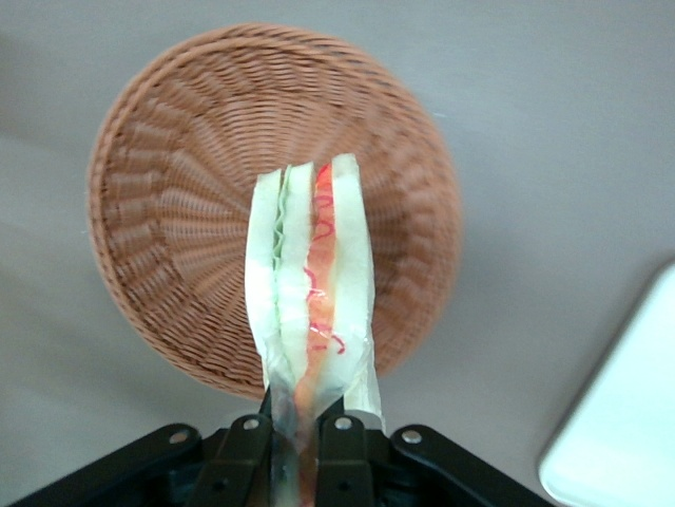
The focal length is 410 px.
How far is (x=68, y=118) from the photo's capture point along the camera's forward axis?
0.363 metres

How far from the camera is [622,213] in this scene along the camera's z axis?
1.094 ft

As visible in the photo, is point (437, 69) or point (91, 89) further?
point (91, 89)

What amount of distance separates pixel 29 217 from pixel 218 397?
0.256 m

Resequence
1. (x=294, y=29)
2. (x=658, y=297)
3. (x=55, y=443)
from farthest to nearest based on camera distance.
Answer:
1. (x=55, y=443)
2. (x=658, y=297)
3. (x=294, y=29)

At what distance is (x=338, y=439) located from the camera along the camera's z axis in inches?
4.28

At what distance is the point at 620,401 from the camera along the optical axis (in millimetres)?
374

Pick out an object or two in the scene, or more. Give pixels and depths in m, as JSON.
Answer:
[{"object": "cream tray", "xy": [623, 433], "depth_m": 0.382}, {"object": "reddish-brown wicker basket", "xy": [178, 190], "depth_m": 0.356}, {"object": "sandwich", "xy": [310, 281], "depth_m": 0.146}]

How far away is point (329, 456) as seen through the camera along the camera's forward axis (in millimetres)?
98

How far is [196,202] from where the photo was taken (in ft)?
1.170

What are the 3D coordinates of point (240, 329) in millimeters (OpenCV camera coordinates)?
(-94, 66, 385)

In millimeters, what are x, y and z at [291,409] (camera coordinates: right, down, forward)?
(-16, 48, 132)

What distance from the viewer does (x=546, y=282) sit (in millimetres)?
356

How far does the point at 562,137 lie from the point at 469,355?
203mm

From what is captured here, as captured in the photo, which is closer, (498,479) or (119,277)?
(498,479)

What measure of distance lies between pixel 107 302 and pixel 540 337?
1.375 feet

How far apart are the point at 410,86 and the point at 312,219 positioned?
0.705 feet

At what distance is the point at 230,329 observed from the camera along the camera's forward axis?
0.384 m
